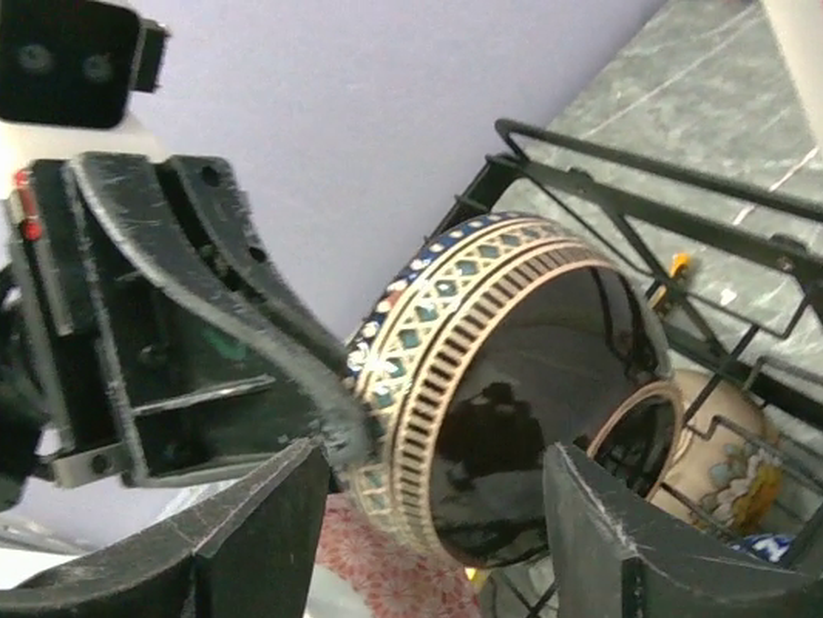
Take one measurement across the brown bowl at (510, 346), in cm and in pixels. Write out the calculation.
Physical size ≈ 9.4 cm
Opposite edges: (343, 478), (644, 307)
Size in the image = √((644 - 343)² + (478 - 307)²) = 346 px
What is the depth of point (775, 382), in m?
0.372
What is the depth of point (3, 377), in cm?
25.2
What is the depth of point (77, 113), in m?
0.212
